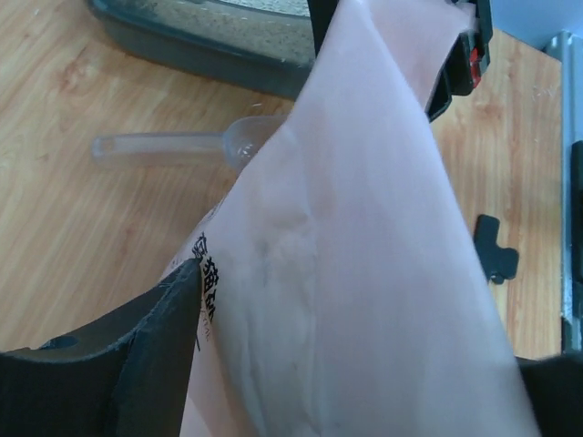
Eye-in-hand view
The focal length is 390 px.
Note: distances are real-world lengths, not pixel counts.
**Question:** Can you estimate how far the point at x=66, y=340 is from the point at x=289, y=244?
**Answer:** It comes to 6.9 cm.

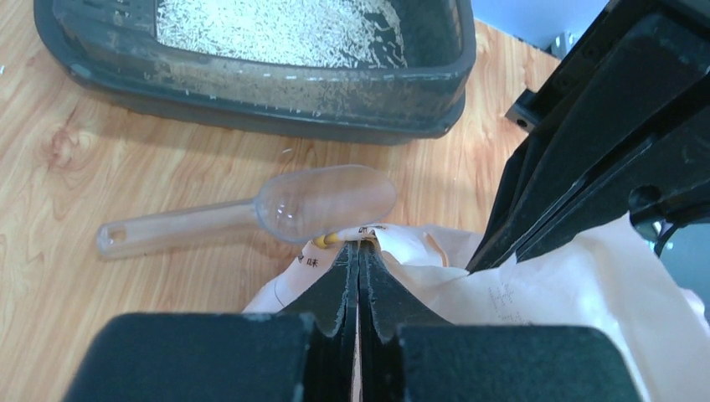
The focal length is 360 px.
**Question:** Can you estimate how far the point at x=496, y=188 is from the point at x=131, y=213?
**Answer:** It comes to 37.5 cm.

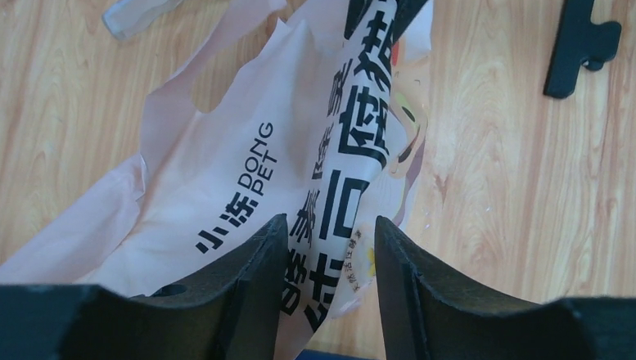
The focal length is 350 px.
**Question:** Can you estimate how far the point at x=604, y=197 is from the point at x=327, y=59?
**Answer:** It comes to 27.8 cm.

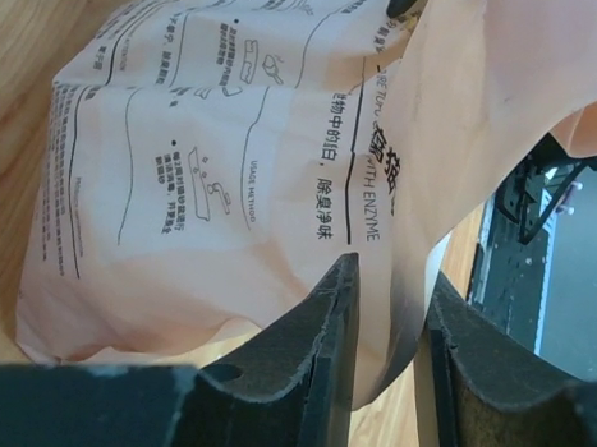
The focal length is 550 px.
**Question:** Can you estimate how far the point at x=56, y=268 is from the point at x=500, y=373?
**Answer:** It comes to 19.1 cm.

